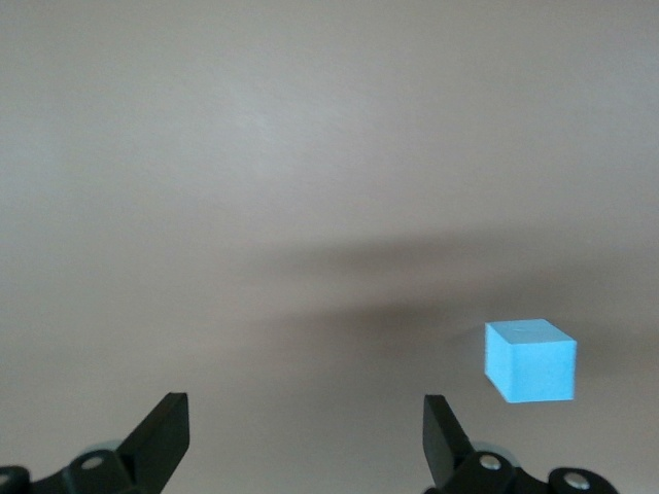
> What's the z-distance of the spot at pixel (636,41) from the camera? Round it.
36 centimetres.
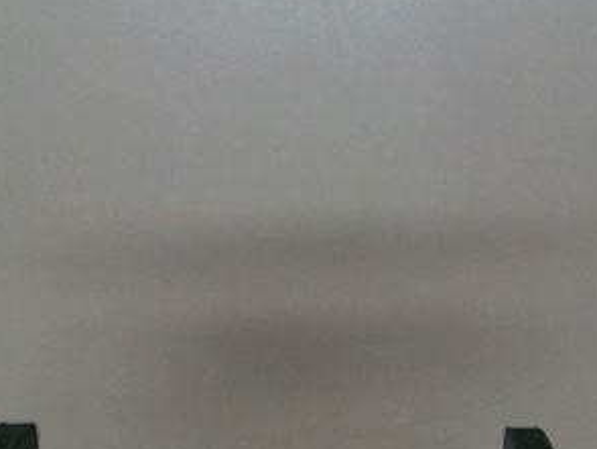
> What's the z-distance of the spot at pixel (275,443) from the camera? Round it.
59 centimetres.
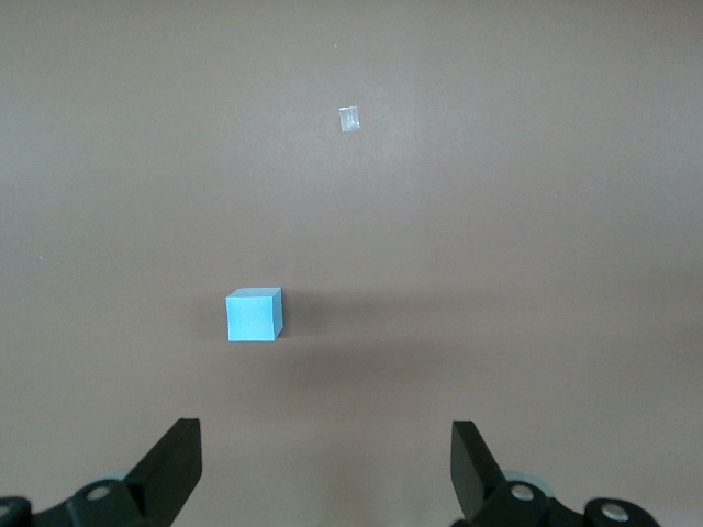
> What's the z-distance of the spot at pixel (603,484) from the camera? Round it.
65 centimetres.
